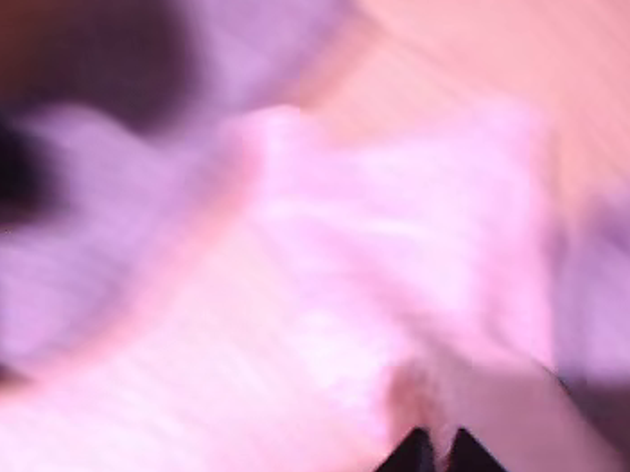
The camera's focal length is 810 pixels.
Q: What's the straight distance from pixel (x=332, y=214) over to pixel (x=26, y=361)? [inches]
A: around 4.1 in
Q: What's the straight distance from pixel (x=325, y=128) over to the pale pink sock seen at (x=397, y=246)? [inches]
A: around 1.9 in
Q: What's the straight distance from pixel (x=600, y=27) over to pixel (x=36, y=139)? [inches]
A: around 7.7 in
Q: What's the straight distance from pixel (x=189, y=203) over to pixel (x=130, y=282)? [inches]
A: around 1.2 in
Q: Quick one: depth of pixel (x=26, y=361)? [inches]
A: around 10.4 in
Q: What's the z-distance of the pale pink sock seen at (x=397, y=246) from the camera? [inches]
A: around 10.5 in
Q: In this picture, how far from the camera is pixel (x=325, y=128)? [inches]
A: around 11.0 in
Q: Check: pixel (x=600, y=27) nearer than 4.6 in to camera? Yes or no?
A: no
